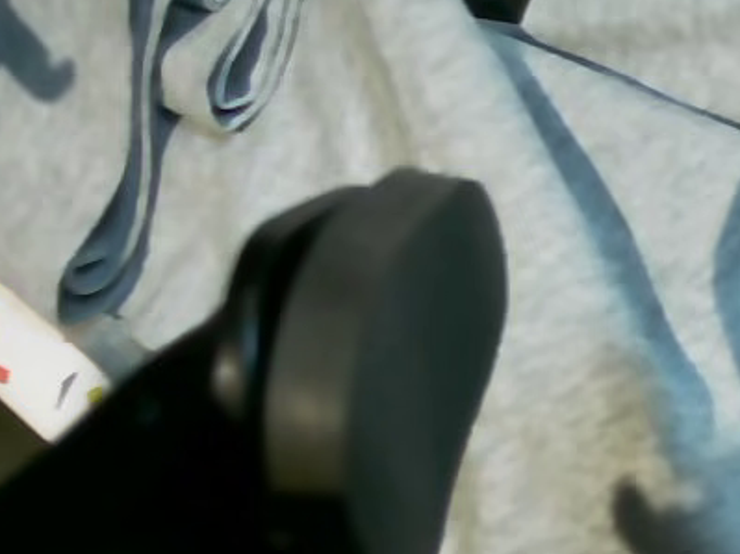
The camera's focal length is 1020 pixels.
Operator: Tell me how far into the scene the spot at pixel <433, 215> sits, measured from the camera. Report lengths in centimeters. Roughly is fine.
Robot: 10 cm.
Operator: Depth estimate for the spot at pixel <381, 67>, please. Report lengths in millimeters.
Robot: 238 mm.
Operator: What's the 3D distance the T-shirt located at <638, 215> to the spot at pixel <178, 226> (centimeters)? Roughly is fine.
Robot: 13 cm.
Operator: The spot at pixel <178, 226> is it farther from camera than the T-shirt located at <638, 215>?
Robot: Yes.
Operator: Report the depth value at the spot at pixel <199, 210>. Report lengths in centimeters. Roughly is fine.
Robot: 28 cm.
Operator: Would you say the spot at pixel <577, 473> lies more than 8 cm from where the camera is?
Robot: Yes.
